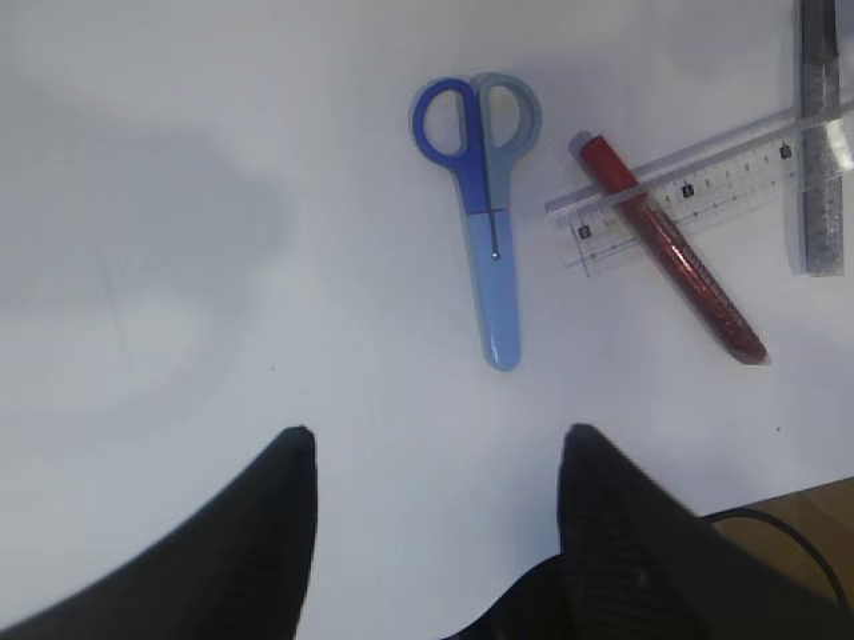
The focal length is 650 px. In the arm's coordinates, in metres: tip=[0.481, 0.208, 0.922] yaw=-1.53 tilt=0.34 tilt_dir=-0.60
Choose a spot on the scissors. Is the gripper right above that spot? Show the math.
Scissors: at (482, 166)
Where the gripper would land: (357, 340)
Error right in the image ≈ 0.051 m
Error up in the image ≈ 0.072 m
Image right, in the arm's axes = (cos(yaw), sin(yaw)) = (cos(-1.53), sin(-1.53)) = (0.041, -0.999)
Image up, in the arm's axes = (-sin(yaw), cos(yaw)) = (0.999, 0.041)
Move = error right · image right + error up · image up = 0.051 · (0.041, -0.999) + 0.072 · (0.999, 0.041) = (0.074, -0.048) m
Target = tip + move = (0.481, 0.208) + (0.074, -0.048) = (0.555, 0.160) m
Distance to move = √(0.074² + (-0.048)²) = 0.088 m
Lined up (within 0.02 m)? 0.088 ≥ 0.02, so no
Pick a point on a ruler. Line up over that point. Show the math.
Ruler: at (727, 176)
Where the gripper would land: (357, 340)
Error right in the image ≈ 0.160 m
Error up in the image ≈ 0.070 m
Image right, in the arm's axes = (cos(yaw), sin(yaw)) = (cos(-1.53), sin(-1.53)) = (0.041, -0.999)
Image up, in the arm's axes = (-sin(yaw), cos(yaw)) = (0.999, 0.041)
Move = error right · image right + error up · image up = 0.160 · (0.041, -0.999) + 0.070 · (0.999, 0.041) = (0.076, -0.157) m
Target = tip + move = (0.481, 0.208) + (0.076, -0.157) = (0.557, 0.051) m
Distance to move = √(0.076² + (-0.157)²) = 0.174 m
Already lined up (within 0.02 m)? 0.174 ≥ 0.02, so no
